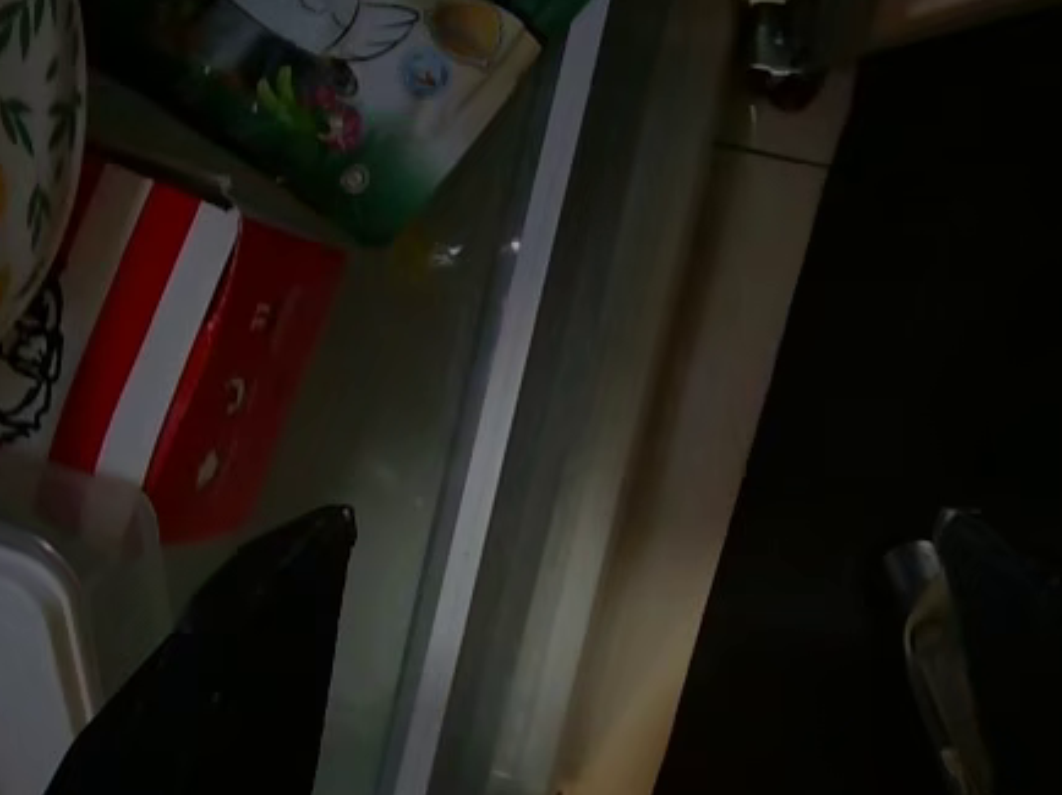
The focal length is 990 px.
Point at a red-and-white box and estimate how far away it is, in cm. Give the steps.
Position in the image: (152, 365)
Edge pixels: (63, 463), (191, 188)
Apparent size = √((191 − 63)² + (463 − 188)²) = 303 px
Physical size ≈ 8.4 cm
Distance from the camera = focal length × physical size / apparent size = 990 × 8.4 / 303 = 27.4 cm
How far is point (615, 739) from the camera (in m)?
0.588
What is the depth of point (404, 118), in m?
0.304
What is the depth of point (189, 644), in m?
0.079
